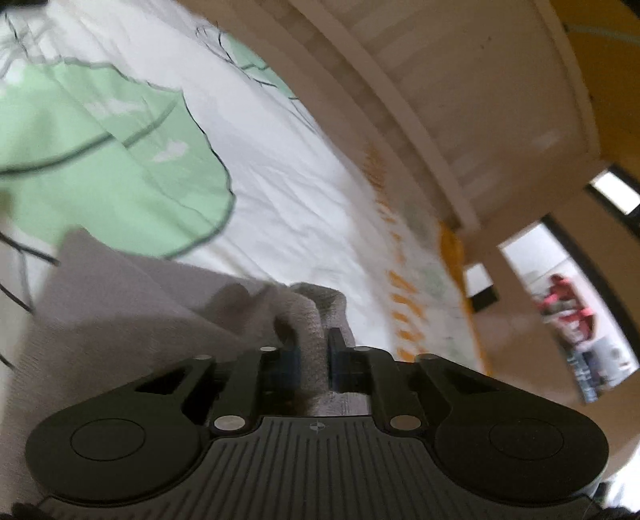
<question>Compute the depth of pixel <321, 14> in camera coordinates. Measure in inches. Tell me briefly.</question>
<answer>25.3 inches from the camera.</answer>
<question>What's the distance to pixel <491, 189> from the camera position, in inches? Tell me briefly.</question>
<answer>Around 41.0 inches.</answer>
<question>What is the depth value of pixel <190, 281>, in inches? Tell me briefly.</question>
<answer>Maybe 5.9 inches.</answer>
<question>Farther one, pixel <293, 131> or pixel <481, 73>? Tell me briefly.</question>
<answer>Pixel <481, 73>, I'd say.</answer>
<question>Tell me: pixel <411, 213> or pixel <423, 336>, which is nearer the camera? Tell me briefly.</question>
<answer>Pixel <423, 336> is closer.</answer>
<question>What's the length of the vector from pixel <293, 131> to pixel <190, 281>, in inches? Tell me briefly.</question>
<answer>roughly 12.7 inches</answer>
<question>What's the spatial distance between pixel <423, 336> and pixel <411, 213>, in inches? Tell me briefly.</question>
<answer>That's roughly 22.2 inches.</answer>
